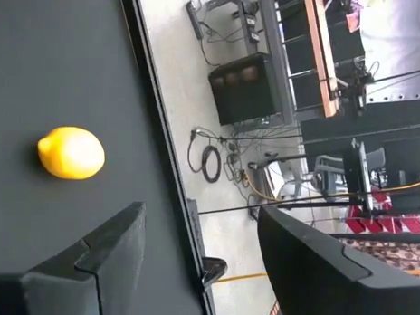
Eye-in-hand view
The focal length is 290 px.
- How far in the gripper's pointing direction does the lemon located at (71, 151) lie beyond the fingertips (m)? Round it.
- 0.17 metres
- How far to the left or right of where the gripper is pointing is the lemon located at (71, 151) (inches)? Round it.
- 4 inches to the left
